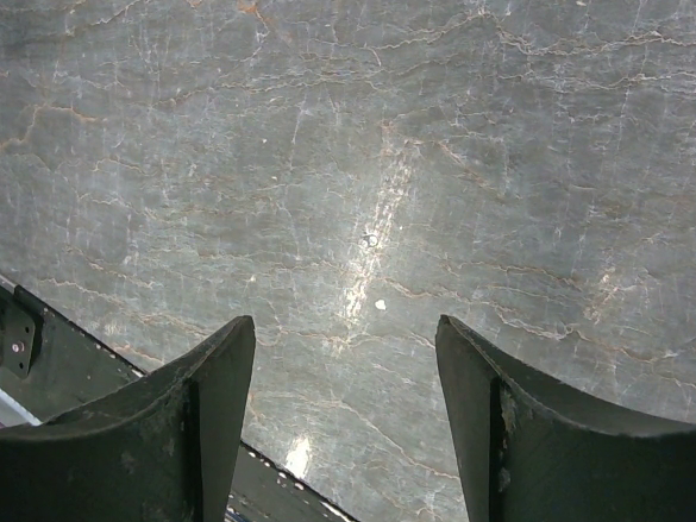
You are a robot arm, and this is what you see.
Q: So how far away from us is pixel column 358, row 109 in this picture? Give it in centimeters. Leave out the unit.
A: 28.8
Q: Between pixel column 356, row 189 and pixel column 142, row 219, which is further from where the shot was taken?
A: pixel column 142, row 219
Q: Could you tell me how far apart pixel column 87, row 142 and pixel column 91, row 271 really are? Give it in centimeters. Leave out the unit.
A: 11.1
Q: Tell me the distance between the camera and pixel column 91, row 271. Give it in centimeters. Leave out the unit.
A: 40.6
Q: How far back from the lens is pixel column 87, row 142? Give it in centimeters. Leave out the unit.
A: 39.1
Q: distance camera pixel column 691, row 180
Give it in centimeters. Leave out the unit.
A: 22.1
